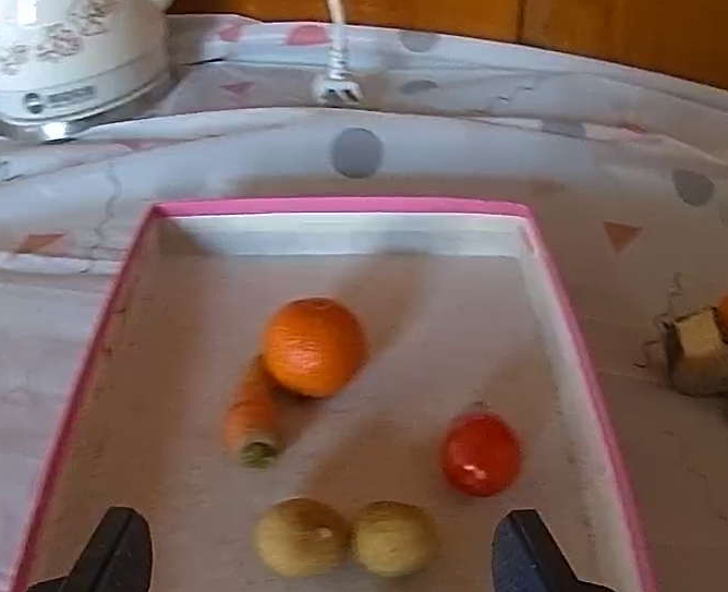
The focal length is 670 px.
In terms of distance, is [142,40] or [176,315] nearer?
[176,315]

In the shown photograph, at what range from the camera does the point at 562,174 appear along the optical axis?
15.94 inches

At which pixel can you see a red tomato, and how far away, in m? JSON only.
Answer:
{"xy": [481, 452], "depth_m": 0.220}

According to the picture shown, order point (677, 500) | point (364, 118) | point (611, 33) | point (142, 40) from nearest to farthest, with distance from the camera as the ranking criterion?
point (677, 500), point (364, 118), point (142, 40), point (611, 33)

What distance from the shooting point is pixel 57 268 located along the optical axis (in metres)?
0.333

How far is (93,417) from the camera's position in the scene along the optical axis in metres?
0.235

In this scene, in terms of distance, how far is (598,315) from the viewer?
316mm

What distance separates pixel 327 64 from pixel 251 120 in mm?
148

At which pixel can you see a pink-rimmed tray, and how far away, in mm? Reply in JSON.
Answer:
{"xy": [434, 328], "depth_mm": 295}

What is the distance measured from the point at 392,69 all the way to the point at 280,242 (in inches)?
10.06

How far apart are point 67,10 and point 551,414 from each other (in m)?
0.400

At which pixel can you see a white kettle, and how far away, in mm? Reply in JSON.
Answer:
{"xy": [64, 14], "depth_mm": 404}

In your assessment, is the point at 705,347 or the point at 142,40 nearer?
the point at 705,347

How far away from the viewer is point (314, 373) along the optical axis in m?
0.244

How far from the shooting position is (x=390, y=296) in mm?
311

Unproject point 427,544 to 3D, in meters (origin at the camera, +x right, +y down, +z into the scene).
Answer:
(0.020, 0.076, 0.196)

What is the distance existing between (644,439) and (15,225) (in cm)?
35.8

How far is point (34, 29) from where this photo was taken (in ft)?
1.319

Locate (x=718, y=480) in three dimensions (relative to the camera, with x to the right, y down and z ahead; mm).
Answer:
(147, 72, 240)

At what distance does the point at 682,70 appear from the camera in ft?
1.639

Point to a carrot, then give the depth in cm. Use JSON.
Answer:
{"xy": [255, 418], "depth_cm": 23.2}
